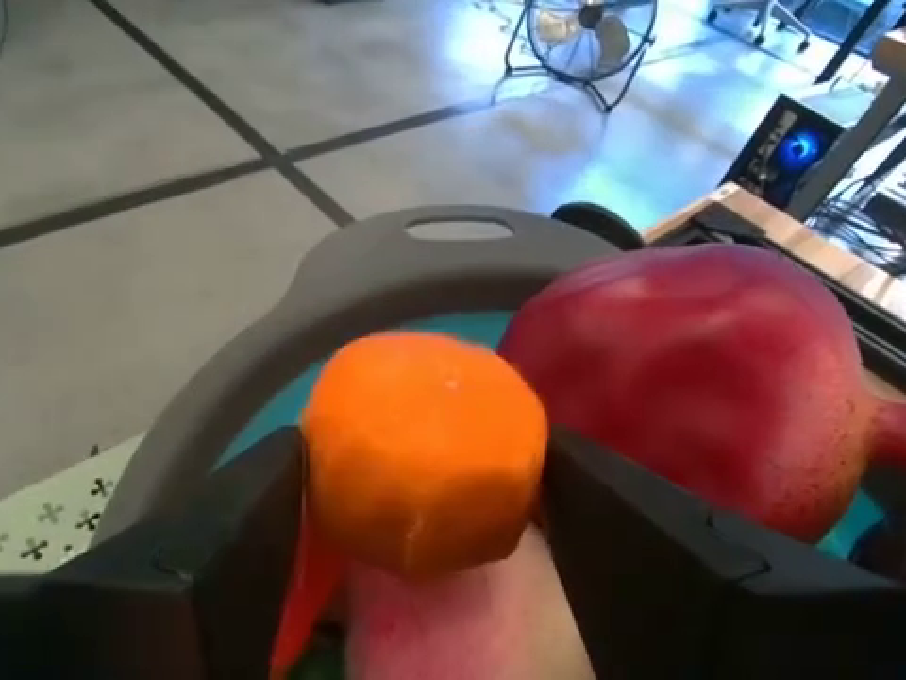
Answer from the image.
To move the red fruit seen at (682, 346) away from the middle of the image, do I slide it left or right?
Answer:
right
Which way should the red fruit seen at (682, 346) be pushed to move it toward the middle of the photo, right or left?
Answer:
left
